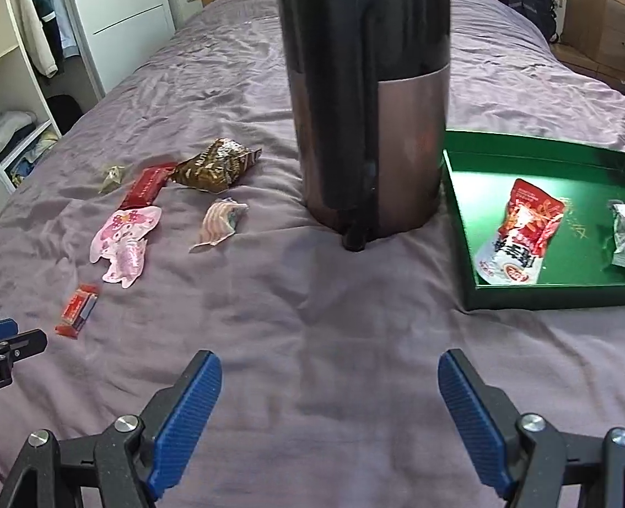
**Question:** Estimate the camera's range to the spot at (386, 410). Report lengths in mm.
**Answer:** Approximately 198 mm.

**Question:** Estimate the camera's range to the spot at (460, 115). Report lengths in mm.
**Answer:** Approximately 418 mm.

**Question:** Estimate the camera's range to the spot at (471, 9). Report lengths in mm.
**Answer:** Approximately 932 mm.

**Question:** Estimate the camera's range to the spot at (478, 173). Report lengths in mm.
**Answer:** Approximately 346 mm.

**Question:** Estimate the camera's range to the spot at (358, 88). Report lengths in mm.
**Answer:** Approximately 160 mm.

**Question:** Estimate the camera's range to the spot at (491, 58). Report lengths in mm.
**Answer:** Approximately 640 mm.

